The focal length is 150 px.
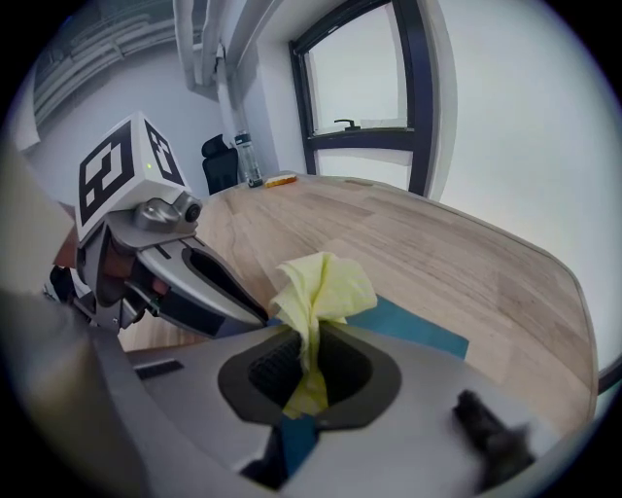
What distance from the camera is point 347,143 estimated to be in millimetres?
777

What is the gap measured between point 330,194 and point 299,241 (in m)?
0.227

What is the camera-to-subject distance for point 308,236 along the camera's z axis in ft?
0.778

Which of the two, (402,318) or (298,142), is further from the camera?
(298,142)

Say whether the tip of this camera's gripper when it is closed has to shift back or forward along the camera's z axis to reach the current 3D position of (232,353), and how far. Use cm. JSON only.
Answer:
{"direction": "back", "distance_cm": 5.4}

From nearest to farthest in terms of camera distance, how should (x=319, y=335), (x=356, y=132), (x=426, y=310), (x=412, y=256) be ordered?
(x=319, y=335)
(x=426, y=310)
(x=412, y=256)
(x=356, y=132)

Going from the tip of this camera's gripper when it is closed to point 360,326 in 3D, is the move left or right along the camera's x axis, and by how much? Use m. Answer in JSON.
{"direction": "right", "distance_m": 0.043}

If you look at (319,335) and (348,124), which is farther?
(348,124)

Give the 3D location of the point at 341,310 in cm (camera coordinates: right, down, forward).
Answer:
(2.0, 4.5, 10.1)

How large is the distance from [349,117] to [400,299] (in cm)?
104.4

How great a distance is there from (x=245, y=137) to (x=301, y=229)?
559mm

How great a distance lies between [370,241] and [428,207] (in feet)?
0.657

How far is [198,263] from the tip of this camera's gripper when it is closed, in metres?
0.106

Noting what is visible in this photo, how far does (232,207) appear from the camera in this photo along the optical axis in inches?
17.08

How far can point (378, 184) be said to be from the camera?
1.411 ft

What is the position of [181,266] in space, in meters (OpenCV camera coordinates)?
(-0.089, 0.012, 0.079)

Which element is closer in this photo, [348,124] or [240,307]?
[240,307]

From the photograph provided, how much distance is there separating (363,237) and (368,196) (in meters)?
0.182

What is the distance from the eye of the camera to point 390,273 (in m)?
0.156

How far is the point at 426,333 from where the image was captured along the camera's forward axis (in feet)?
0.281

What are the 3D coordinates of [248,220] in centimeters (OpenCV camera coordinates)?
(-15.6, -6.7, 32.9)

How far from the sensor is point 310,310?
9.9 cm

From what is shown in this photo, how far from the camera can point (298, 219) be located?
29.3 cm

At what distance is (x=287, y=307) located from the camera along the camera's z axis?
0.307ft

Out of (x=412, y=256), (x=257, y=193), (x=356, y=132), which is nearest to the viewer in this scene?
(x=412, y=256)

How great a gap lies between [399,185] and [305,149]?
0.805 metres

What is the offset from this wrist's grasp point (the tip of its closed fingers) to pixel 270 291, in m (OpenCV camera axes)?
(-0.042, -0.004, 0.054)
